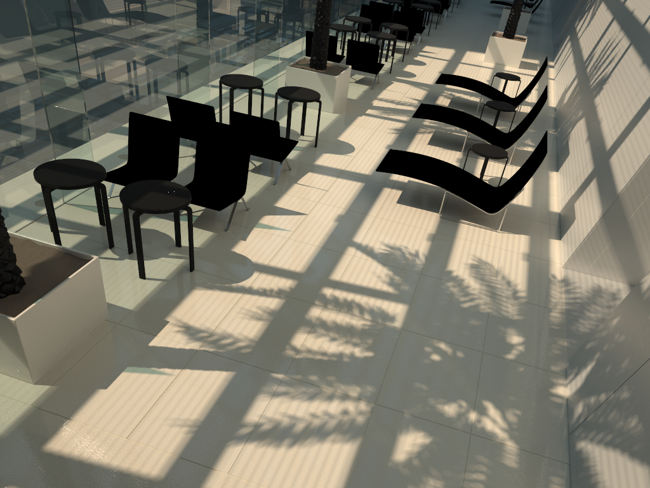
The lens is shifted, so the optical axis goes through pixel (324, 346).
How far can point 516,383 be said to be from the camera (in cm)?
511

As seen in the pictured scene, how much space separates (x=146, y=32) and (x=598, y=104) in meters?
7.01

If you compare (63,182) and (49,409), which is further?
(63,182)

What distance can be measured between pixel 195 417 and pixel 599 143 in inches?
275

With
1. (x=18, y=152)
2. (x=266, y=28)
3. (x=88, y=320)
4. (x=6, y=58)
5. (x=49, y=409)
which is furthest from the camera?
(x=266, y=28)

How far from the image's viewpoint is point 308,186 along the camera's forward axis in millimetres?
7868

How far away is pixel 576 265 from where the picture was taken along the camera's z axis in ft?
22.4

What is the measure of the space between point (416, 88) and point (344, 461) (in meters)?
11.0

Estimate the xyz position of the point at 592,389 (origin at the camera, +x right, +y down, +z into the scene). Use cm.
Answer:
(225, 35, 465)

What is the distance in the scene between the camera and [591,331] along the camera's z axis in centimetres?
592

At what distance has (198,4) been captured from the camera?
757 centimetres

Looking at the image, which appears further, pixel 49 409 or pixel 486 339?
pixel 486 339

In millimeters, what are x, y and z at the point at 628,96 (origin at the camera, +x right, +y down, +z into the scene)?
(4182, -3450, 7620)

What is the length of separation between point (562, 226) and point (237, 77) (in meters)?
5.53

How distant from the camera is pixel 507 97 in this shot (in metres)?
11.9

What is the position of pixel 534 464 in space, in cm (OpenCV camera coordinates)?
(166, 93, 438)

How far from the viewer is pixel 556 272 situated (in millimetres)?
6812

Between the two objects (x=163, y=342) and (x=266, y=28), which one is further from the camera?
(x=266, y=28)

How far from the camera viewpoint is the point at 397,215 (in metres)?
7.49

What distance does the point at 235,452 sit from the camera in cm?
413

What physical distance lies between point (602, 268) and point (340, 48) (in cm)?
1097

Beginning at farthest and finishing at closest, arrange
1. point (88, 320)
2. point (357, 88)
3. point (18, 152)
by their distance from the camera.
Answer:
1. point (357, 88)
2. point (18, 152)
3. point (88, 320)

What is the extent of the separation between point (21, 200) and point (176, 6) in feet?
12.3
